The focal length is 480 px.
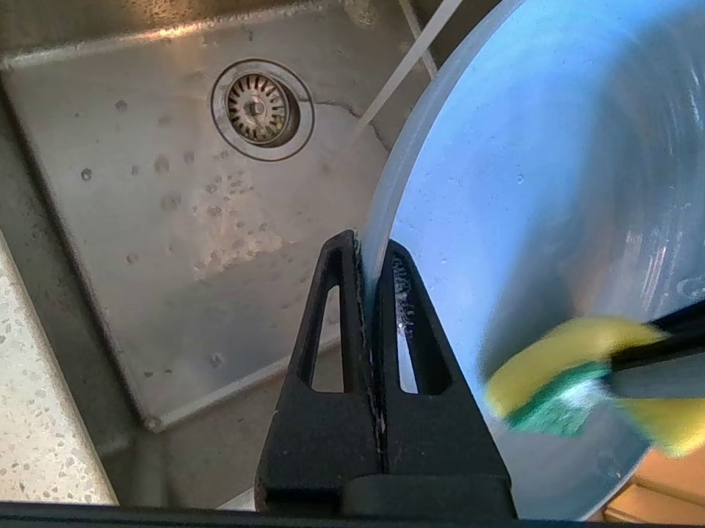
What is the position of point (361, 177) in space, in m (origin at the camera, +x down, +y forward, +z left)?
(-0.104, 0.577, -0.010)

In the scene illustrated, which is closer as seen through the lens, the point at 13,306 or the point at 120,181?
the point at 13,306

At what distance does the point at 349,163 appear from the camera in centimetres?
57.3

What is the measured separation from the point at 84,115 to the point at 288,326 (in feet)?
0.96

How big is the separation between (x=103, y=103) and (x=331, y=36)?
283 mm

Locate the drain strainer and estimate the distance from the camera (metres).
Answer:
(261, 111), 0.530 metres

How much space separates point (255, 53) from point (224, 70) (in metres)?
0.04

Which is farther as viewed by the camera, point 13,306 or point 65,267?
point 65,267

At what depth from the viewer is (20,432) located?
223mm

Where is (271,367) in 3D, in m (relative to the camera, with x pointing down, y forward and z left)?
(0.109, 0.494, 0.086)

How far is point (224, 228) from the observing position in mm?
493

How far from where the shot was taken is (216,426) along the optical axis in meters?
0.43

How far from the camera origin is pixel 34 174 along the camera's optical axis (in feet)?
1.35

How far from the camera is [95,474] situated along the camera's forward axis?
23.6 cm

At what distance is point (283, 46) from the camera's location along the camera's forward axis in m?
0.55

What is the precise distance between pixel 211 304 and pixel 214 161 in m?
0.15

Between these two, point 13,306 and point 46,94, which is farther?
point 46,94

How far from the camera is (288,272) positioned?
0.52 m

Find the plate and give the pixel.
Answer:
[568, 161]
